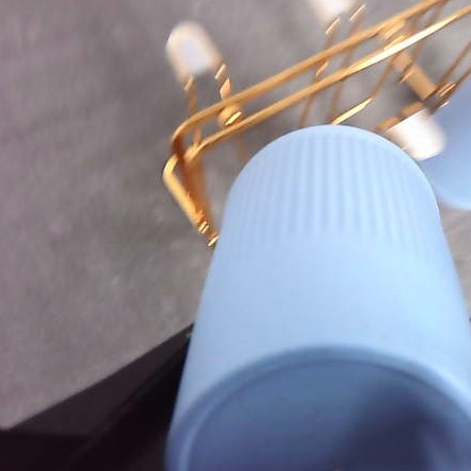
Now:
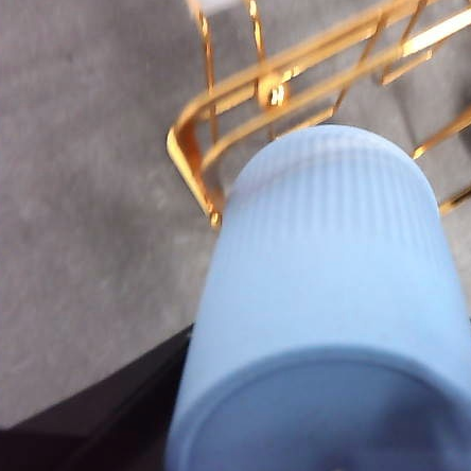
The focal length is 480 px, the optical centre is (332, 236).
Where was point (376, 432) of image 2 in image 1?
moved
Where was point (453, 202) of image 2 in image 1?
hidden
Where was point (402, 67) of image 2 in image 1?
[348, 110]
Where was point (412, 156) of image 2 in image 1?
hidden
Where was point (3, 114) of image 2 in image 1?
[37, 154]
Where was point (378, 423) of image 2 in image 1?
moved
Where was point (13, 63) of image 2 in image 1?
[45, 117]
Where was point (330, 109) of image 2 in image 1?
hidden
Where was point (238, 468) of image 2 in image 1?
moved
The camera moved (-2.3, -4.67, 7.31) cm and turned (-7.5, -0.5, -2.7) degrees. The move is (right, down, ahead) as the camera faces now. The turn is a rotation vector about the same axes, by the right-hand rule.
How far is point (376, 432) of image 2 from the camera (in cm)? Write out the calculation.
In image 1: it moved, so can't triangulate
Estimated depth ≈ 7.8 cm
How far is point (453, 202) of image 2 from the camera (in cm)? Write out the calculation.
In image 1: hidden, so can't triangulate
Estimated depth ≈ 31.5 cm
